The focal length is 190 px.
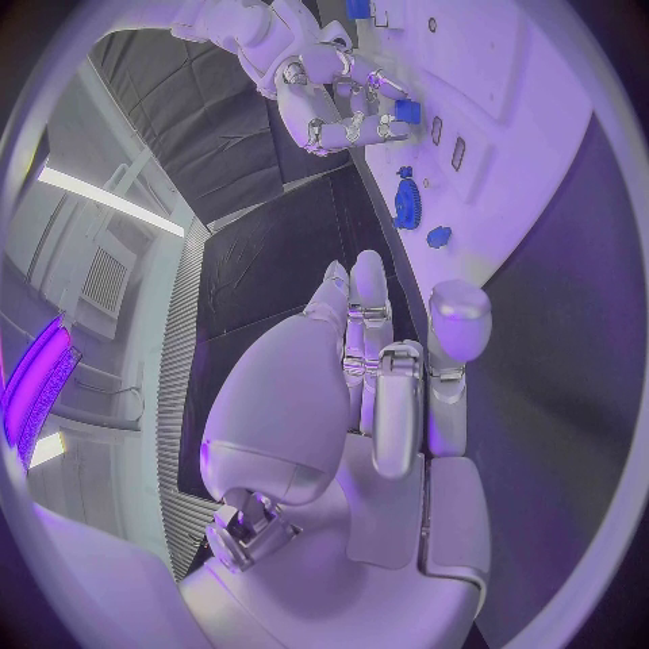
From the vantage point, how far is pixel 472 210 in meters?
0.119

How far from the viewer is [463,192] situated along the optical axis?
0.116 meters

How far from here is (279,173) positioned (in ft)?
3.579

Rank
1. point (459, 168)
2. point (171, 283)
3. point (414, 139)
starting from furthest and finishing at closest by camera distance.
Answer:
point (171, 283) > point (414, 139) > point (459, 168)

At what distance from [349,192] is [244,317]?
2.920 ft

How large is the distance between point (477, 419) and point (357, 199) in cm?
111.1

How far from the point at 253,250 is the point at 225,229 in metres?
0.455

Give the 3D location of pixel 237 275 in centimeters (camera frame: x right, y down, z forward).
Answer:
(-56.4, -25.8, 108.6)

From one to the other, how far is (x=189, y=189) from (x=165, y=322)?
3.218ft

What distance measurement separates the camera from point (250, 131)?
83.7 centimetres

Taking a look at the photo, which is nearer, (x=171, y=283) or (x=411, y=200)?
(x=411, y=200)

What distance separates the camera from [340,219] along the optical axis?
997 mm

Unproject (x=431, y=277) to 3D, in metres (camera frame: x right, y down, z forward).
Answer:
(0.147, -0.052, 0.224)

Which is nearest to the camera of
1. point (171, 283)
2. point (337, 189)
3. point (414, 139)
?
point (414, 139)

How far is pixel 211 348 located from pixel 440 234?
1185 mm

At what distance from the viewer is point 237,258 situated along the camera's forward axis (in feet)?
3.704

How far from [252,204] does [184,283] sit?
0.905m

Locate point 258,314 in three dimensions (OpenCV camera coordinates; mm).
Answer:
(-360, -48, 961)

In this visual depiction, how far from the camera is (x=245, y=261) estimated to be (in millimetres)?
1098

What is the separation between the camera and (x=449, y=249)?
172 mm

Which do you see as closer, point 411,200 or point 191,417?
point 411,200

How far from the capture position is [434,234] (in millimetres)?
165

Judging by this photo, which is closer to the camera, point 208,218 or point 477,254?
point 477,254
